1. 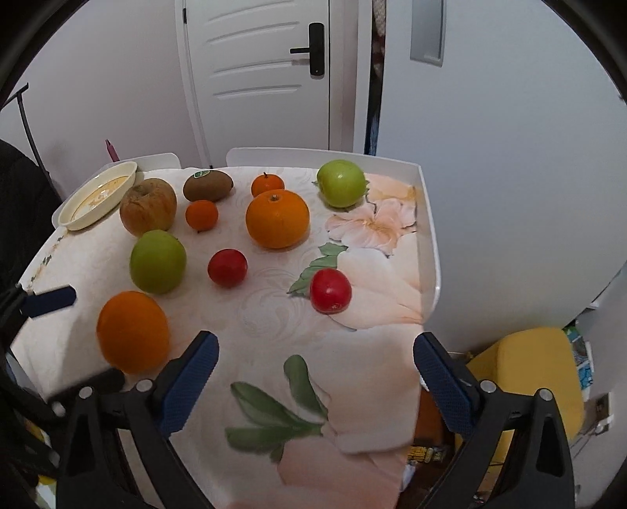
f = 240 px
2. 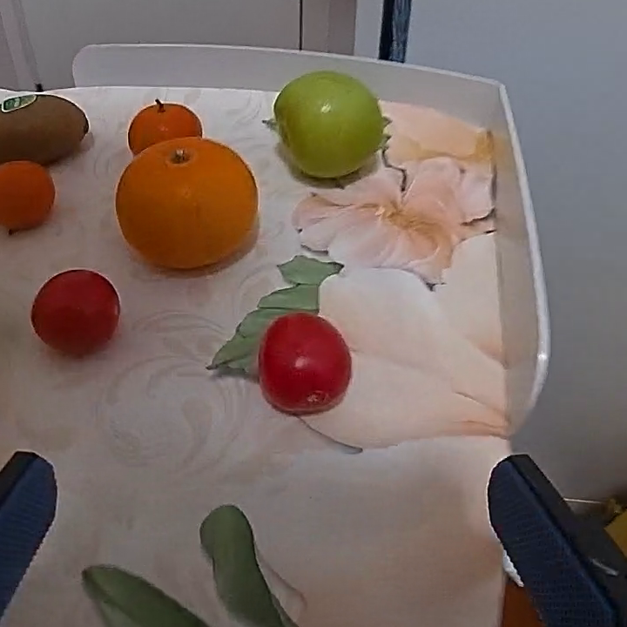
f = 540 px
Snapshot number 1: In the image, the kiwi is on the left.
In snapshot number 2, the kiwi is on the left.
